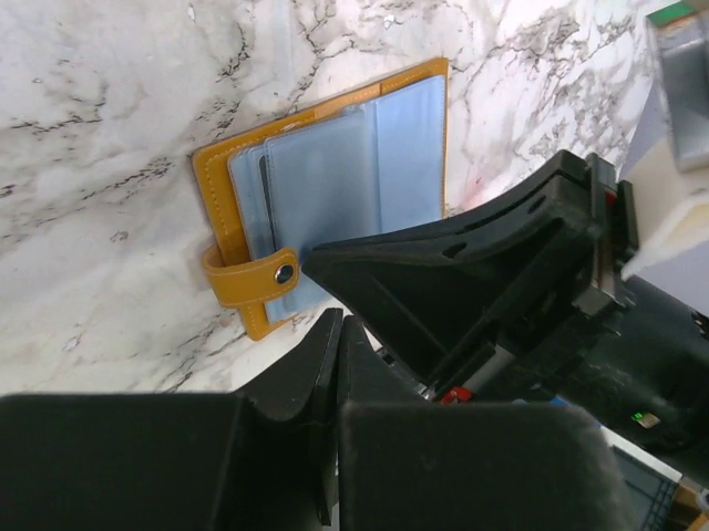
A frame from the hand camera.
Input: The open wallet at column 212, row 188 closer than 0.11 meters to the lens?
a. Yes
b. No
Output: b
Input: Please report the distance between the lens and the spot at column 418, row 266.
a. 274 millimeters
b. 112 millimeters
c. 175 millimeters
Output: c
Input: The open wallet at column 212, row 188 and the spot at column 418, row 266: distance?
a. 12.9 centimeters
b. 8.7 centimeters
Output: b
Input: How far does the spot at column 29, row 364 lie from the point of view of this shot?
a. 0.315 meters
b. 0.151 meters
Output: b
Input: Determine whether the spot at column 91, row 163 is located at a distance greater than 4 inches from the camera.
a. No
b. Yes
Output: b
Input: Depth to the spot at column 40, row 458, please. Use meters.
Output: 0.030 meters
